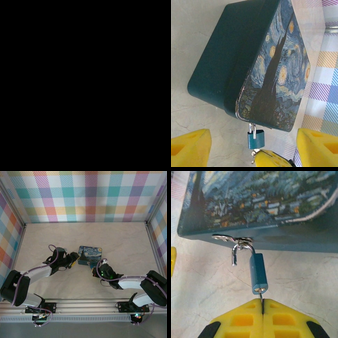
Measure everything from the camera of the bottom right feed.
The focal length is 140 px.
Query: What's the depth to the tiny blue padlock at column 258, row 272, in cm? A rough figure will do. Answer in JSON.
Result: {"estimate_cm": 9}
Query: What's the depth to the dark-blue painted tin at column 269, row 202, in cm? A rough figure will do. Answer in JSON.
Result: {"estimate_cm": 7}
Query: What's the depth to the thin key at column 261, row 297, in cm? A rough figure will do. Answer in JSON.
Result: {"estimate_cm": 9}
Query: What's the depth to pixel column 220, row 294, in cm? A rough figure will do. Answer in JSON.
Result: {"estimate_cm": 21}
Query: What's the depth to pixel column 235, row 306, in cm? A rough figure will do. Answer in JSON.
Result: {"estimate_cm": 18}
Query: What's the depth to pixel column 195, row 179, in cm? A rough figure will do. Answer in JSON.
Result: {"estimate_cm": 14}
